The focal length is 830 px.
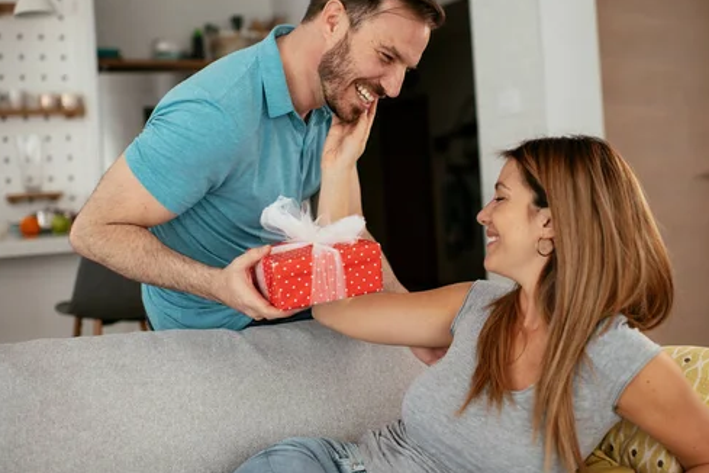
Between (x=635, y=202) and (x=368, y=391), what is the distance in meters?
0.71

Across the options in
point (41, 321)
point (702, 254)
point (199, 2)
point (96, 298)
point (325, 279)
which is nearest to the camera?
point (325, 279)

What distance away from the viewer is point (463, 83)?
7.29m

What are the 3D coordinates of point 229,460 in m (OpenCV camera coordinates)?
(-0.25, 0.44, 1.65)

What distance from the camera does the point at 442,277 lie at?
7.56 meters

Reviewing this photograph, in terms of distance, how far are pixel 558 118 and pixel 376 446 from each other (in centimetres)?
247

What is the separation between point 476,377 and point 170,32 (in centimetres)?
519

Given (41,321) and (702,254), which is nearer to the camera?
(702,254)

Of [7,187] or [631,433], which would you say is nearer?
[631,433]

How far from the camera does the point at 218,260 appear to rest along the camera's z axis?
6.09 ft

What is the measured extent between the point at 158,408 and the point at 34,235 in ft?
12.1

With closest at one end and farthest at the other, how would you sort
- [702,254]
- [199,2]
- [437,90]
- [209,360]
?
[209,360], [702,254], [199,2], [437,90]

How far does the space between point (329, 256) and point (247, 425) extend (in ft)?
1.48

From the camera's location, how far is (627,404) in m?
1.37

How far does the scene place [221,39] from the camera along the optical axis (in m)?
5.85

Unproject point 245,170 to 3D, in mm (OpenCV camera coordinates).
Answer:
(-226, -137, 1726)

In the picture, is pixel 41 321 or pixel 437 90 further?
pixel 437 90

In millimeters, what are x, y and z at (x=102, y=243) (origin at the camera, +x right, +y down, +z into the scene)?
(-473, 12, 1565)

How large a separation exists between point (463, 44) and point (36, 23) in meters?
3.60

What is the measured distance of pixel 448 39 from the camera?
7.34 metres

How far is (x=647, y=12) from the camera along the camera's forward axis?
407 centimetres

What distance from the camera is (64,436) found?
1.55 meters

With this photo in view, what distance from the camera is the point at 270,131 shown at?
176 centimetres
